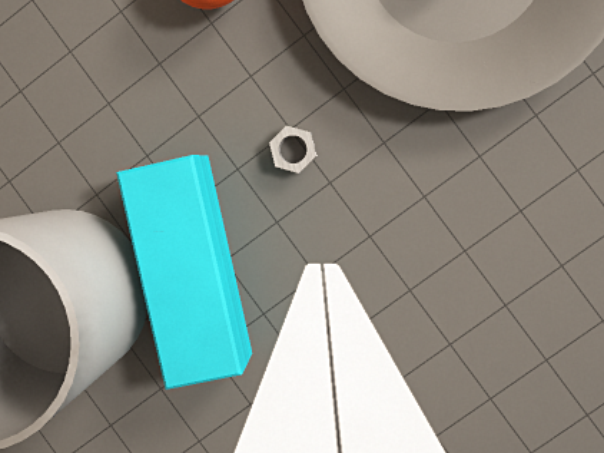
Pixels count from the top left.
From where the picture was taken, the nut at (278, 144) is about thirty-two centimetres away.
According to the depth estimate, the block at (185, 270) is thirty centimetres from the camera.
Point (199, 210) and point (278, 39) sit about nine centimetres from each other.
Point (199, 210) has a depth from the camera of thirty centimetres.
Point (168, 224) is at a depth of thirty centimetres.
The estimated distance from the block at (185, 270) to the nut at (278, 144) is seven centimetres.
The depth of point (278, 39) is thirty-two centimetres.
